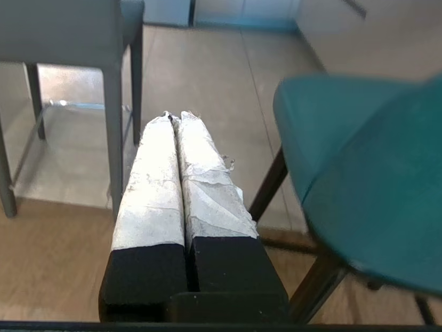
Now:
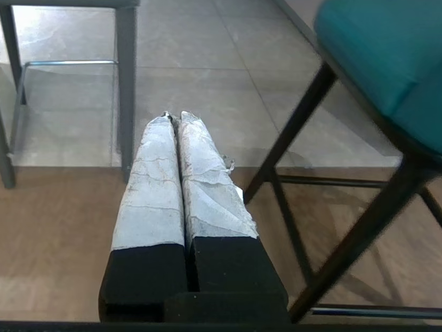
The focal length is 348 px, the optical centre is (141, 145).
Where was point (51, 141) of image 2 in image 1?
[58, 176]
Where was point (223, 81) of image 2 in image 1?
[238, 132]
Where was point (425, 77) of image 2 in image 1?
[323, 170]
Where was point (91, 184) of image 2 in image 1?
[84, 222]
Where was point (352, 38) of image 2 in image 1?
[290, 119]
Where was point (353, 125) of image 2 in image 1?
hidden
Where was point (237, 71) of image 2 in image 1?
[254, 124]
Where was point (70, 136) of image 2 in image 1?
[76, 174]
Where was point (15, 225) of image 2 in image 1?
[6, 252]
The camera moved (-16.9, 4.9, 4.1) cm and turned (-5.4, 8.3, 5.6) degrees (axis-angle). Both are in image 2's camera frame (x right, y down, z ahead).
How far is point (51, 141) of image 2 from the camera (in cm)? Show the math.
Same point in image 1: (58, 176)
Lens distortion: small
Corrected for the turn = (58, 176) rotated by (5.4, -8.3, -5.6) degrees = (5, 155)
Disparity in x = 5 - 51 = -46 px
Pixels from centre = 5 - 141 = -136 px
Depth = (focal length * move right - pixels from centre * move ahead) / disparity = (348 * (-16.9) - (-136) * 4.1) / (-46) = (-5881.2 - (-557.6)) / (-46) = -5323.6 / (-46) = 115.7 cm
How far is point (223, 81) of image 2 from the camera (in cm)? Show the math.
Same point in image 1: (238, 132)
Lens distortion: small
Corrected for the turn = (238, 132) rotated by (5.4, -8.3, -5.6) degrees = (183, 93)
Disparity in x = 183 - 223 = -40 px
Pixels from centre = 183 - 141 = 42 px
Depth = (focal length * move right - pixels from centre * move ahead) / disparity = (348 * (-16.9) - 42 * 4.1) / (-40) = (-5881.2 - 172.2) / (-40) = -6053.4 / (-40) = 151.3 cm
